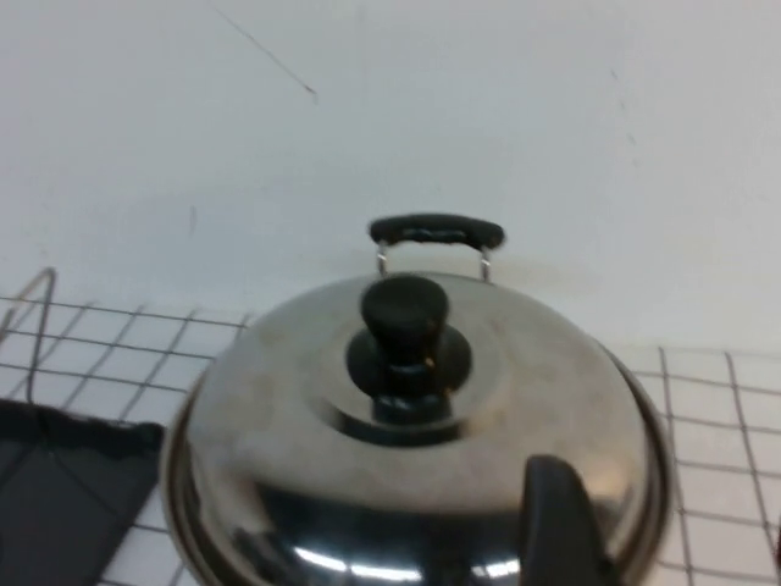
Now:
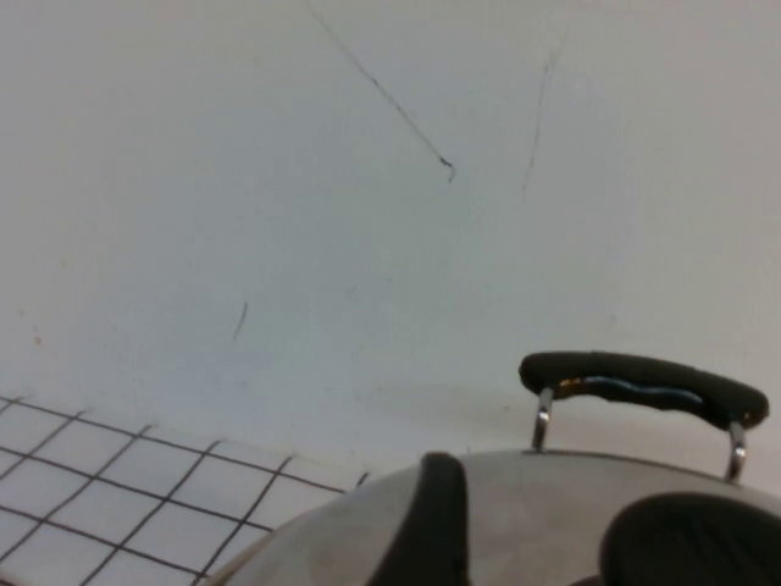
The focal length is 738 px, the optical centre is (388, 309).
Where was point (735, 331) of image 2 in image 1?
[513, 184]
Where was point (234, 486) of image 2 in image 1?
[213, 336]
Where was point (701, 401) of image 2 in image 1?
[465, 235]
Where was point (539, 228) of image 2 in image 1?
[382, 133]
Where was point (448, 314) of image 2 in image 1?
[335, 197]
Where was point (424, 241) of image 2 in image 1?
[309, 150]
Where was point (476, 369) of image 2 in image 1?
[361, 232]
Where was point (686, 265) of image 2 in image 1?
[476, 146]
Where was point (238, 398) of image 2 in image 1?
[203, 276]
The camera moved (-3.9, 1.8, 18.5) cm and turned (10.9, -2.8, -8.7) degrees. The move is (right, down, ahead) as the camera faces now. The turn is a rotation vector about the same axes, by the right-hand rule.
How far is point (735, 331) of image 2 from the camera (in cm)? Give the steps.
In image 1: (513, 184)
Lens distortion: small
Corrected for the turn = (513, 184) rotated by (-10.9, 2.8, 8.7) degrees = (556, 348)
Shift in x = 556 − 735 = -179 px
Pixels from centre = 556 − 388 = 168 px
Depth = (focal length × move right − pixels from centre × move ahead) ÷ shift = (738 × (-3.9) − 168 × 18.5) ÷ (-179) = (-2878.2 − 3108) ÷ (-179) = -5986.2 ÷ (-179) = 33.4 cm
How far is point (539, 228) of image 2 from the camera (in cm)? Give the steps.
In image 1: (382, 133)
Lens distortion: small
Corrected for the turn = (382, 133) rotated by (-10.9, 2.8, 8.7) degrees = (433, 280)
Shift in x = 433 − 539 = -106 px
Pixels from centre = 433 − 388 = 45 px
Depth = (focal length × move right − pixels from centre × move ahead) ÷ shift = (738 × (-3.9) − 45 × 18.5) ÷ (-106) = (-2878.2 − 832.5) ÷ (-106) = -3710.7 ÷ (-106) = 35.0 cm
